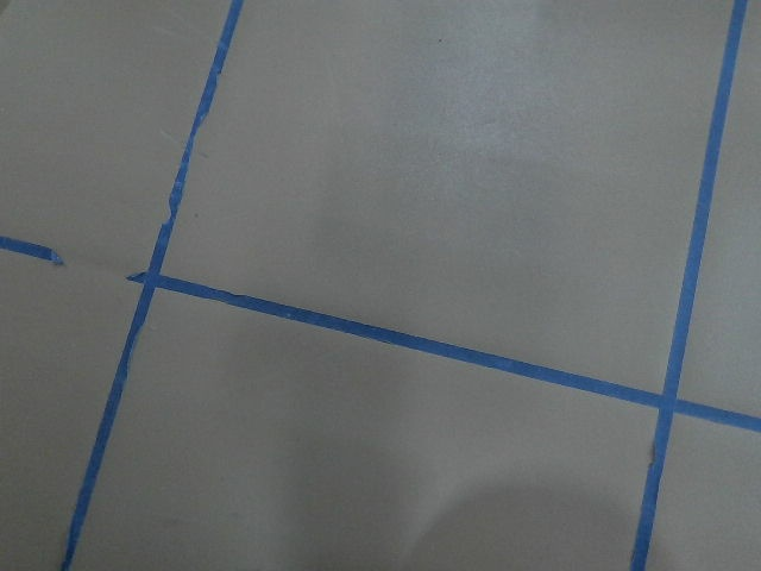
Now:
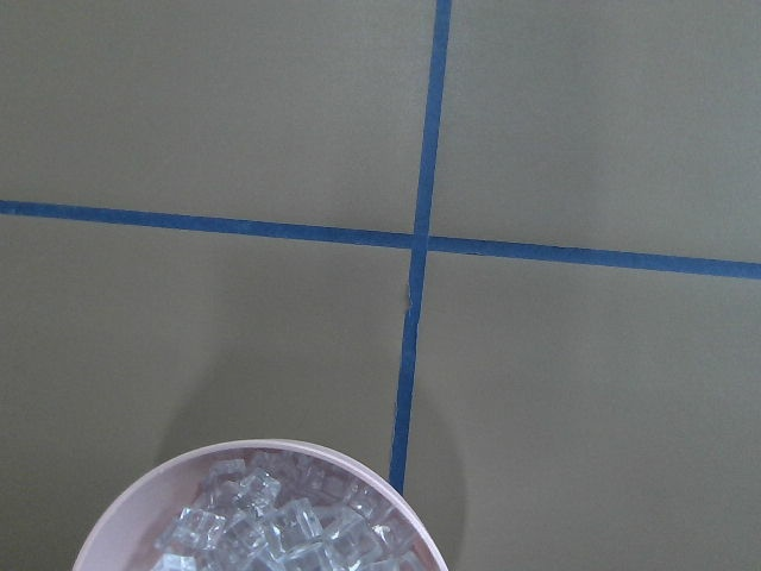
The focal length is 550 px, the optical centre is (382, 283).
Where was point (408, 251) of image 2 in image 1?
[656, 410]
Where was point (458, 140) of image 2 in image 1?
[710, 315]
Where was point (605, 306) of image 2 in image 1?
out of view
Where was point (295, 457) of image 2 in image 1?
out of view
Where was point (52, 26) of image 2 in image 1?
[342, 150]
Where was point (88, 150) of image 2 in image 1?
[364, 269]
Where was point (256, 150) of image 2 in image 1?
[522, 294]
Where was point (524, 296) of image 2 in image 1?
[760, 468]
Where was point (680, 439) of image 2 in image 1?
out of view
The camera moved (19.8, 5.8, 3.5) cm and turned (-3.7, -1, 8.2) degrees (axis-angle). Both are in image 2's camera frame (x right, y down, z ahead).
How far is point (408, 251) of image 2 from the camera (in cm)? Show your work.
Match in image 1: (656, 410)
Lens distortion: small
Corrected for the turn = (656, 410) rotated by (3.7, 1, -8.2) degrees = (678, 333)
Shift in x = 678 - 408 = 270 px
Pixels from centre = 678 - 382 = 296 px
Depth = (focal length · move right - pixels from centre · move ahead) / shift = (550 · 19.8 - 296 · 3.5) / 270 = (10890 - 1036) / 270 = 9854 / 270 = 36.5 cm
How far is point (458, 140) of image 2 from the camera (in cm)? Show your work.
Match in image 1: (710, 315)
Lens distortion: small
Corrected for the turn = (710, 315) rotated by (3.7, 1, -8.2) degrees = (722, 231)
Shift in x = 722 - 458 = 264 px
Pixels from centre = 722 - 382 = 340 px
Depth = (focal length · move right - pixels from centre · move ahead) / shift = (550 · 19.8 - 340 · 3.5) / 264 = (10890 - 1190) / 264 = 9700 / 264 = 36.7 cm
